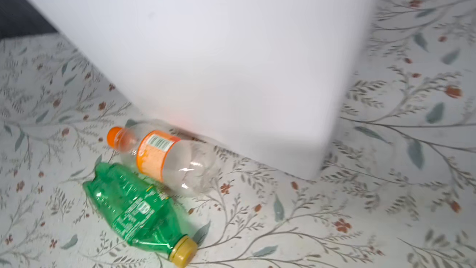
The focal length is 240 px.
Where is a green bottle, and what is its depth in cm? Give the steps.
Pixel: (136, 210)
Edge pixels: (93, 178), (193, 255)
Apparent span = √((193 − 93)² + (255 − 178)²) = 126 px
Real span ≈ 14.8 cm
Distance = focal length × real span / apparent span = 240 × 14.8 / 126 = 28.2 cm
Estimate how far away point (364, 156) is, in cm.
28.2
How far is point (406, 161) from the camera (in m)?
0.269
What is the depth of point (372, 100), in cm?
30.6
